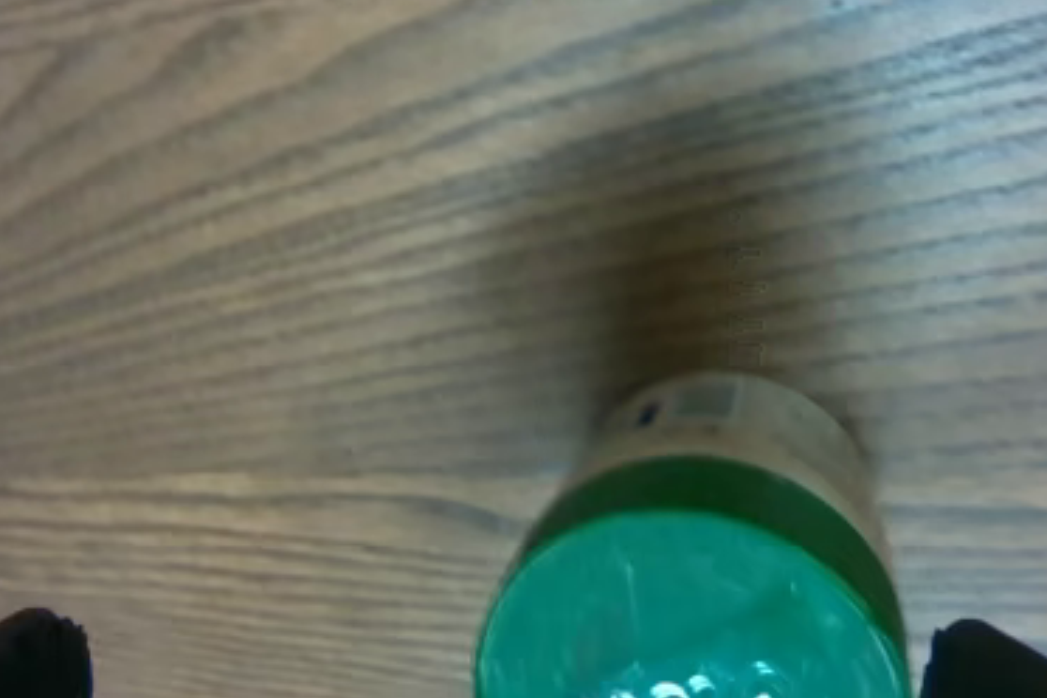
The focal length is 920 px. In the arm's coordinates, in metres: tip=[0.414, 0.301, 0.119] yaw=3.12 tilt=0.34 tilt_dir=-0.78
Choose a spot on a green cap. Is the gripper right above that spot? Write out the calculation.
Green cap: pixel (696, 696)
Going straight down, the gripper lands at: (593, 516)
Error right in the image: about 0.017 m
Error up in the image: about -0.024 m
Image right, in the arm's axes = (cos(yaw), sin(yaw)) = (cos(3.12), sin(3.12)) = (-1.000, 0.022)
Image up, in the arm's axes = (-sin(yaw), cos(yaw)) = (-0.022, -1.000)
Move = error right * image right + error up * image up = 0.017 * (-1.000, 0.022) + (-0.024) * (-0.022, -1.000) = (-0.016, 0.024) m
Goal = tip + move = (0.414, 0.301) + (-0.016, 0.024) = (0.398, 0.325) m
Distance to move = sqrt((-0.016)^2 + 0.024^2) = 0.029 m
Lined up (within 0.02 m)? 0.029 >= 0.02, so no
